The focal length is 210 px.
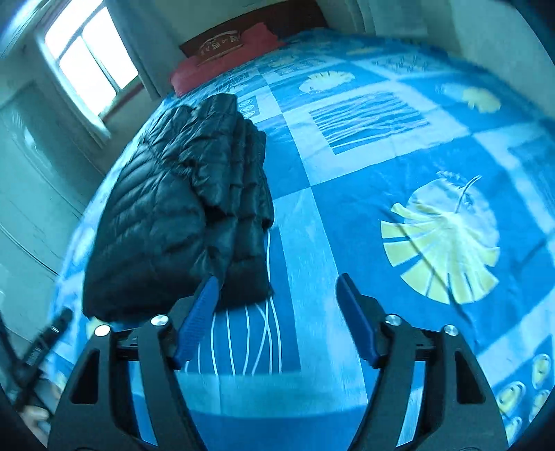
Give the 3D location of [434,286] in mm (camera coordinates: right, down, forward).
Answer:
(127, 50, 135)

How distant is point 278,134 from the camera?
13.29 inches

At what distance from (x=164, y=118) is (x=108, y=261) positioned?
265 mm

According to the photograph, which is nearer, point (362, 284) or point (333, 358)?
point (333, 358)

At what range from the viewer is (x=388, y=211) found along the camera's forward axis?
0.189 m

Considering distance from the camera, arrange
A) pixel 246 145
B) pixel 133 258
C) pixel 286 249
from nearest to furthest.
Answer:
1. pixel 133 258
2. pixel 286 249
3. pixel 246 145

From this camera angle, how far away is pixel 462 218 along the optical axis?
5.86 inches

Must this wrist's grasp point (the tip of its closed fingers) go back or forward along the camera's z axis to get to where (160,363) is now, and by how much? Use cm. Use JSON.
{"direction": "back", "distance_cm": 8.0}

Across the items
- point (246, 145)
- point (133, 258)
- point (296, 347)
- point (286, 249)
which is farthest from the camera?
point (246, 145)

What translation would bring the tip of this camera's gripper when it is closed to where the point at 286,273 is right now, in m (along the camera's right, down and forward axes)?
(0.006, 0.008, 0.066)

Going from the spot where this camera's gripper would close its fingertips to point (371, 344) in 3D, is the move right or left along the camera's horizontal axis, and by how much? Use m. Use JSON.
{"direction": "right", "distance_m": 0.032}

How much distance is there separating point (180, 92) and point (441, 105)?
152.5 centimetres

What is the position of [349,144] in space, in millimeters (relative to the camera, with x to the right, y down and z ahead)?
(94, -109, 262)

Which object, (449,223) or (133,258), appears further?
(449,223)

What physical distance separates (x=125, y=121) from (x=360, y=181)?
2402 millimetres

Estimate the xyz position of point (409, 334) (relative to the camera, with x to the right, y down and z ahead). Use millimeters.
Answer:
(49, 40, 61)

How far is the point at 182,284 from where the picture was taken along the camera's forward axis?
0.424 ft

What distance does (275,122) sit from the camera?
36.8cm

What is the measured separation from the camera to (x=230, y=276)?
0.164 meters

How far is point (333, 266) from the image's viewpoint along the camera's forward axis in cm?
18.3

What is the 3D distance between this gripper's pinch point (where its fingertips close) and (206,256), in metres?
0.052

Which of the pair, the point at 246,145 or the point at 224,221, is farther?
the point at 246,145

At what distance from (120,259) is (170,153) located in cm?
13.8

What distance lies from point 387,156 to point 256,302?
218 millimetres

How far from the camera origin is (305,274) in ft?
0.617

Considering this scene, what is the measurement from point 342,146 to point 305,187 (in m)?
0.082

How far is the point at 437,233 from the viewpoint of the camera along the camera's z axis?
15.5cm
